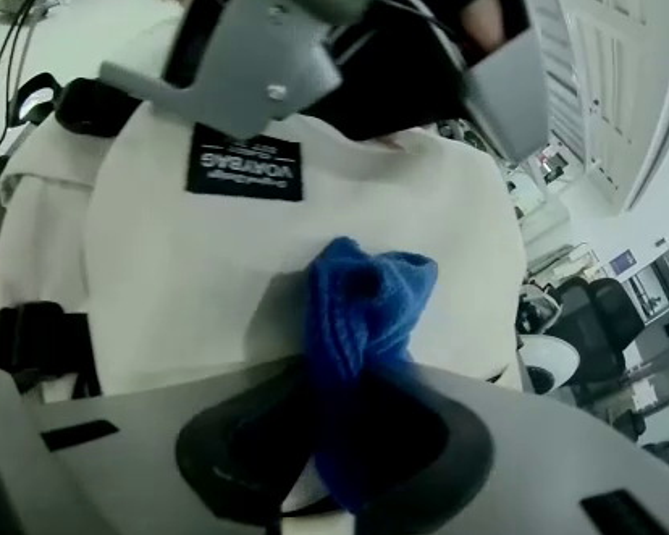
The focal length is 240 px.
* **sensor-to-cloth at (364, 306) distance (centimetres):** 7.8
* **camera-to-black label at (243, 164) distance (centimetres):** 8.5
* **camera range to the spot at pixel (246, 235) (centimetres):** 8.4
* **camera-to-cream backpack at (302, 241) distance (centimetres):** 9.1
* **camera-to-spot at pixel (180, 238) distance (centimetres):** 7.5
* **the spot at pixel (181, 57) depth from viewpoint (centimetres):** 6.6
* **the spot at pixel (218, 110) camera distance (centimetres):** 8.0
* **camera-nearest of the spot at pixel (320, 210) and the spot at pixel (159, 314):** spot at pixel (159, 314)
